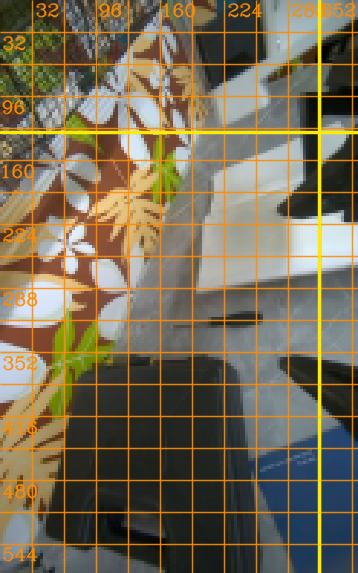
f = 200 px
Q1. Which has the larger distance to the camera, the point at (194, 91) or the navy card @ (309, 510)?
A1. the point at (194, 91)

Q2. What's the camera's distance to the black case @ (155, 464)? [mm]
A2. 215mm

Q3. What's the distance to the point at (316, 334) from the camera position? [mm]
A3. 257mm

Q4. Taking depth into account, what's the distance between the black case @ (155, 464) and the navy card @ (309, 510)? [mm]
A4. 147mm

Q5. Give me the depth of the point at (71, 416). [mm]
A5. 296mm

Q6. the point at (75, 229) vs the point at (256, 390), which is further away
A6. the point at (75, 229)

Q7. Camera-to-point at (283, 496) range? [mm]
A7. 207mm

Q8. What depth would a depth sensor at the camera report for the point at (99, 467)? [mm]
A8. 242mm

